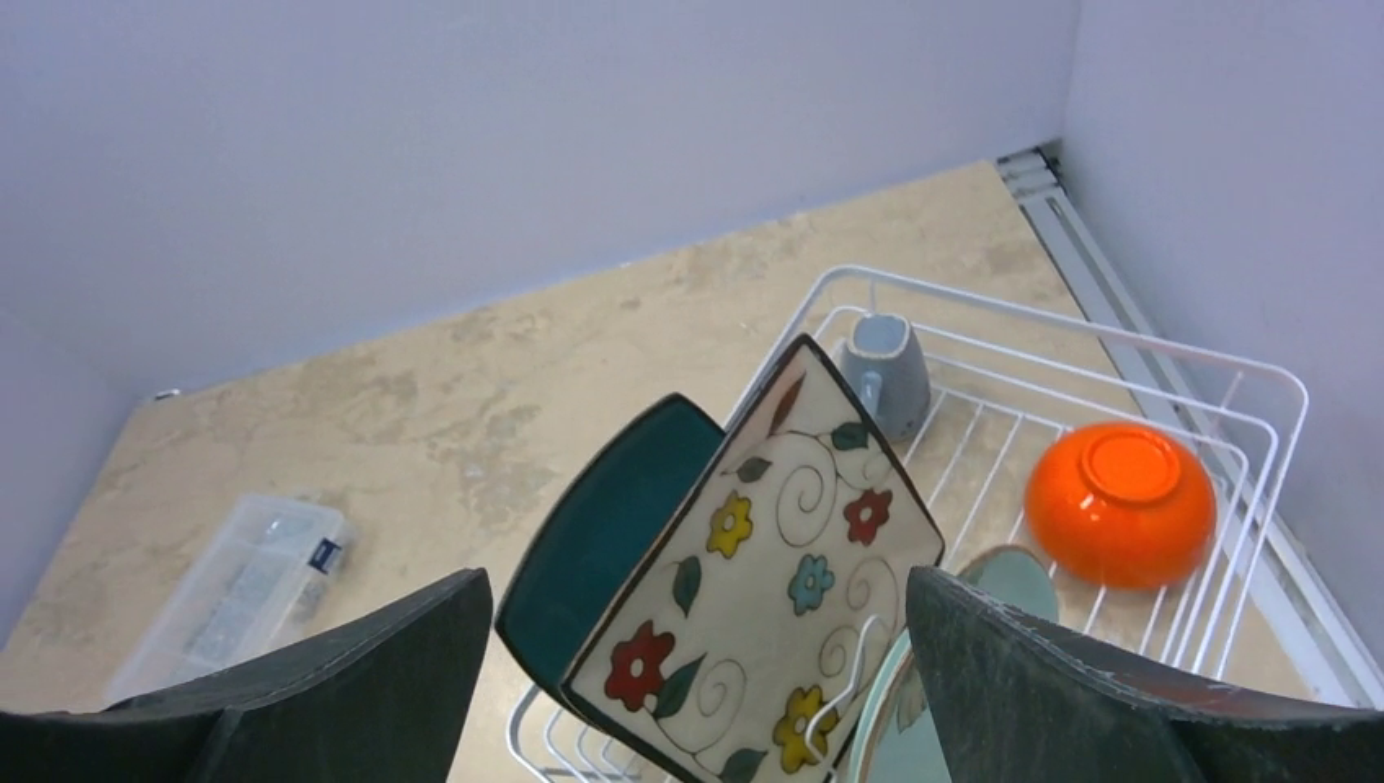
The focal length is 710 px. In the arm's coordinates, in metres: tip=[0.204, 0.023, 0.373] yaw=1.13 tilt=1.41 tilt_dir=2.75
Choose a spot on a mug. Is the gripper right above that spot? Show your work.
Mug: at (885, 374)
Going straight down, the gripper lands: below the image
Offset right in the image ≈ 0.055 m
Offset up in the image ≈ 0.256 m
Image right, in the arm's axes = (cos(yaw), sin(yaw)) = (cos(1.13), sin(1.13)) = (0.427, 0.904)
Image up, in the arm's axes = (-sin(yaw), cos(yaw)) = (-0.904, 0.427)
Move = offset right × image right + offset up × image up = 0.055 × (0.427, 0.904) + 0.256 × (-0.904, 0.427) = (-0.208, 0.159) m
Goal = tip + move = (0.204, 0.023) + (-0.208, 0.159) = (-0.004, 0.182) m
Distance to move = √((-0.208)² + 0.159²) = 0.262 m
Lined up (within 0.02 m)? 0.262 ≥ 0.02, so no
